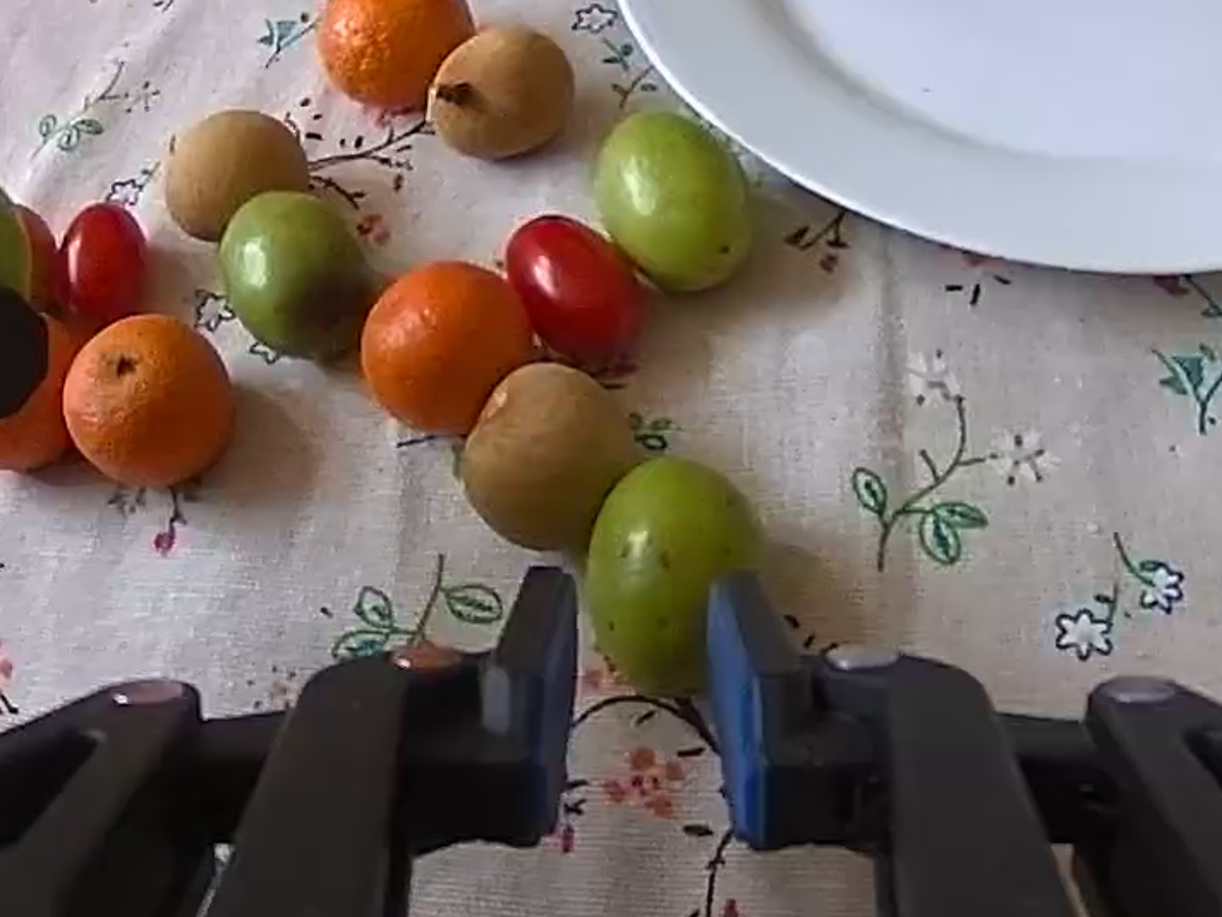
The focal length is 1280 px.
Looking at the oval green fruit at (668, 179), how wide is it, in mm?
34 millimetres
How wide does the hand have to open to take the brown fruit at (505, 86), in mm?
30 millimetres
